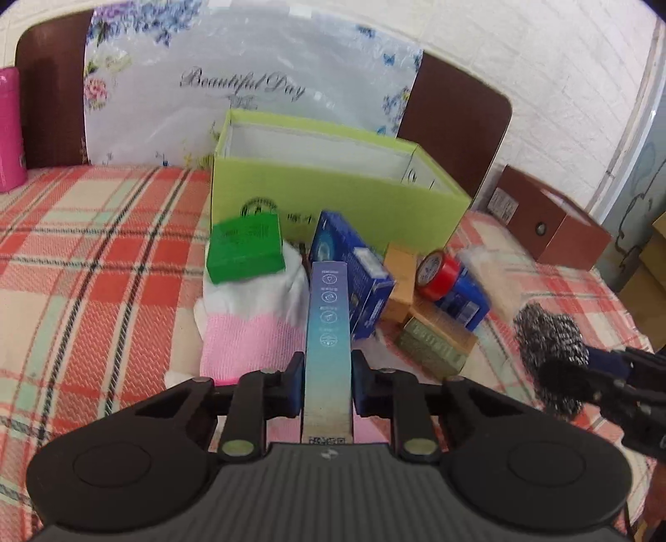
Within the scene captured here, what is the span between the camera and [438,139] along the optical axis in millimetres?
451

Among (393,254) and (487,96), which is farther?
(487,96)

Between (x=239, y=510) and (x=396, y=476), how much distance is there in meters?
0.030

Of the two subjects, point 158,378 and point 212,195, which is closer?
point 158,378

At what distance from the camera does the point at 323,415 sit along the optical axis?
0.105 meters

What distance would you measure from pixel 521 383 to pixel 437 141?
15.35 inches

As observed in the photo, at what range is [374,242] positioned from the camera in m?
0.340

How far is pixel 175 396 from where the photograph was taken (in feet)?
0.266

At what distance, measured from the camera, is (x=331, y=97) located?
38.0 cm

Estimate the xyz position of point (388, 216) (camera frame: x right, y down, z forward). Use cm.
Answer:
(6.3, -6.9, 31.6)

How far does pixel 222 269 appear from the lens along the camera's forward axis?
0.226 meters

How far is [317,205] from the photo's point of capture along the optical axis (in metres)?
0.290

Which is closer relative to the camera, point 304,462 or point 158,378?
point 304,462

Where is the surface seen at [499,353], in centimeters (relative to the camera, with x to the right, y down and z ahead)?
(18.1, 7.5, 28.7)

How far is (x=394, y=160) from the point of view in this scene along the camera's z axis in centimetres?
43.4

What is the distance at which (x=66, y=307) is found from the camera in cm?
18.6

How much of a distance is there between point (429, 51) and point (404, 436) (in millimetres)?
509

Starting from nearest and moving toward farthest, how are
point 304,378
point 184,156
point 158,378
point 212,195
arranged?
point 304,378 → point 158,378 → point 212,195 → point 184,156

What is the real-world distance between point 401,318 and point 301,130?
282 millimetres

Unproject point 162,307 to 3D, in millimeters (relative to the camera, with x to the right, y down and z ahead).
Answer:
(-132, 20, 221)

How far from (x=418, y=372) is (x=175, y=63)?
1.505ft

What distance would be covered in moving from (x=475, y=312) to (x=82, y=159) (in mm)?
574

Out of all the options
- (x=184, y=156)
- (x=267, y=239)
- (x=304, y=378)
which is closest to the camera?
(x=304, y=378)
